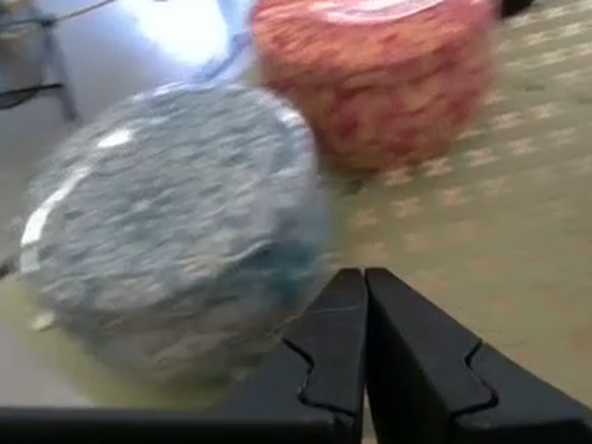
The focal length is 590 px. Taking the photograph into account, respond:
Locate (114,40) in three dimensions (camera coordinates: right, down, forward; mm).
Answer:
(-725, -727, 2309)

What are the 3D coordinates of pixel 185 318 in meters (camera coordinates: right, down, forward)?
(-0.018, 0.016, 0.099)

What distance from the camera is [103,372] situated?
0.13 meters

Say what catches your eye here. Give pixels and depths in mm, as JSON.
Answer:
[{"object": "grey speckled candle", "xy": [174, 230], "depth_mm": 104}]

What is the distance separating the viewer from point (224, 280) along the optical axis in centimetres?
9.7

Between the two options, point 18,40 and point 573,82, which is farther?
point 18,40

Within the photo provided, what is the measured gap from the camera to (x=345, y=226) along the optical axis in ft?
0.47

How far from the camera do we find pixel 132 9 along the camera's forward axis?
2.46m

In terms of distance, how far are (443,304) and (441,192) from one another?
32 millimetres

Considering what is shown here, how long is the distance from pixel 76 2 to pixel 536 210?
287.4 centimetres

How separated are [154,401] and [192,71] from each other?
2018mm

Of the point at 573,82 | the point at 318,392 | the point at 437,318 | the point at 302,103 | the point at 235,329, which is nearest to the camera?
the point at 318,392

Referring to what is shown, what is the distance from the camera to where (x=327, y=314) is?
84mm

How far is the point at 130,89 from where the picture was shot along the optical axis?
6.688 ft

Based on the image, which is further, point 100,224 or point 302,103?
point 302,103

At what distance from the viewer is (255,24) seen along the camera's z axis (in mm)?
137

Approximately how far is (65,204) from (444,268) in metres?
0.08

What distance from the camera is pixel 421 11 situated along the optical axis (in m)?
0.12
